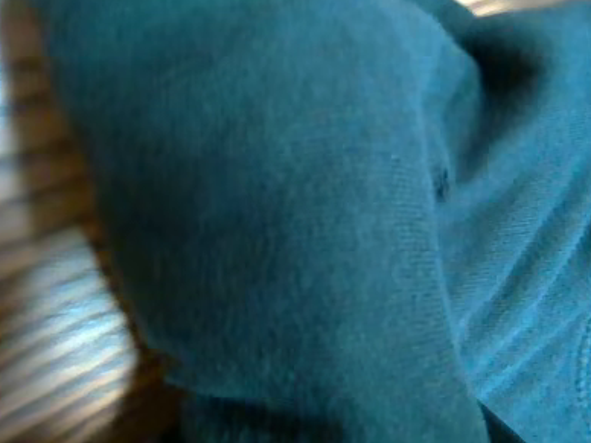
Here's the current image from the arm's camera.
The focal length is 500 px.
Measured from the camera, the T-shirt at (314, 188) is 6.4 centimeters away.
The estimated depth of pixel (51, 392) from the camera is 8.1 centimeters.
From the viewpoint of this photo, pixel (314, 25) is 6.7 centimeters away.
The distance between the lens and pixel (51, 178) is 7.9 centimeters.
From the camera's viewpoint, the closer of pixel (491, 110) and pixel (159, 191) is pixel (159, 191).
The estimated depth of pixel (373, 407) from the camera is 6.6 centimeters.
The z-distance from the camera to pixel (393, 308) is 6.6 centimeters.
